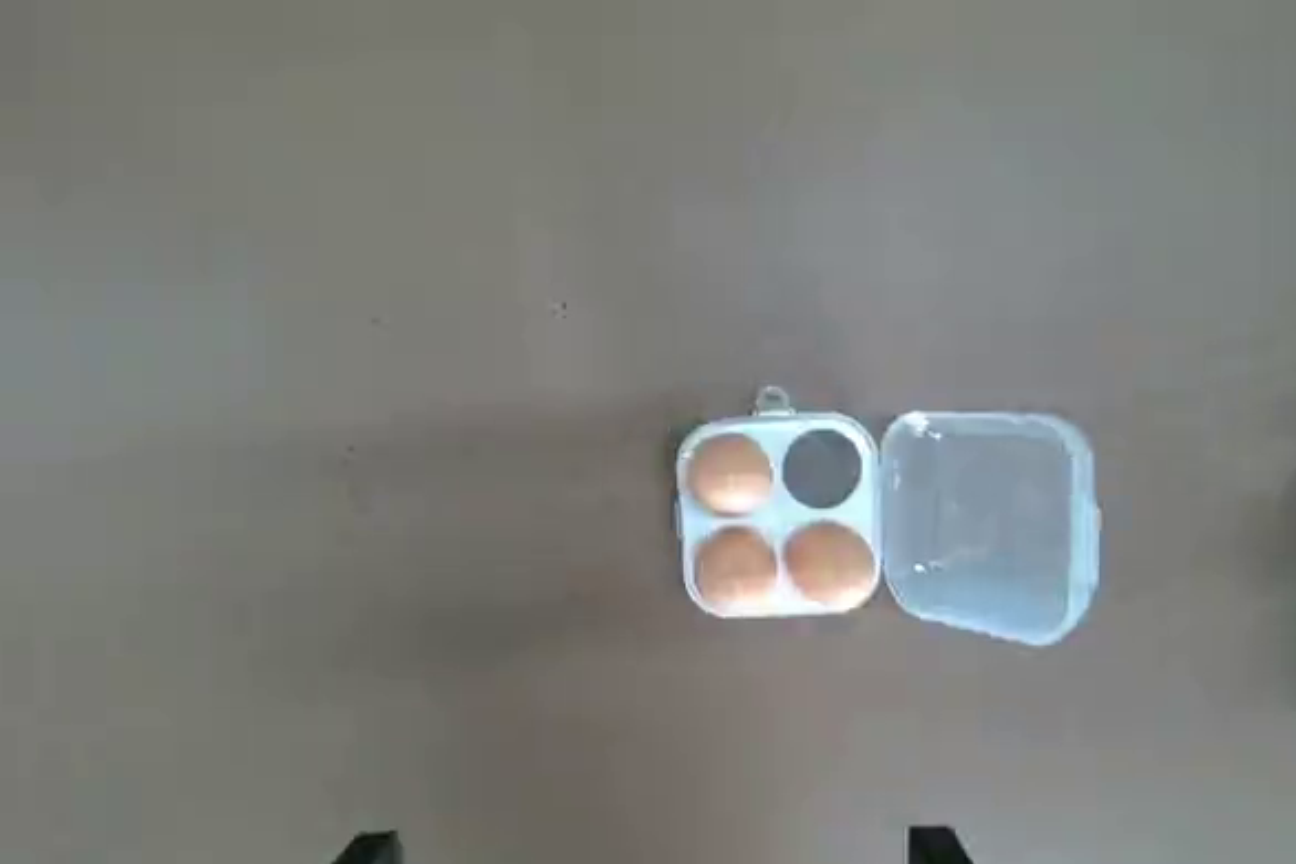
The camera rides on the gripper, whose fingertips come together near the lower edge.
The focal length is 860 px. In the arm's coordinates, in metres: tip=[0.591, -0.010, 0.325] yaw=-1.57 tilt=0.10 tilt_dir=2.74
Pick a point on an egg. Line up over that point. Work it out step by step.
Egg: at (730, 469)
Where the gripper would land: (718, 521)
Offset right in the image: about 0.007 m
Offset up in the image: about 0.027 m
Image right, in the arm's axes = (cos(yaw), sin(yaw)) = (cos(-1.57), sin(-1.57)) = (0.001, -1.000)
Image up, in the arm's axes = (-sin(yaw), cos(yaw)) = (1.000, 0.001)
Move = offset right * image right + offset up * image up = 0.007 * (0.001, -1.000) + 0.027 * (1.000, 0.001) = (0.027, -0.007) m
Target = tip + move = (0.591, -0.010) + (0.027, -0.007) = (0.618, -0.017) m
Length of the move = sqrt(0.027^2 + (-0.007)^2) = 0.028 m
Already lined up (within 0.02 m)? 0.028 >= 0.02, so no
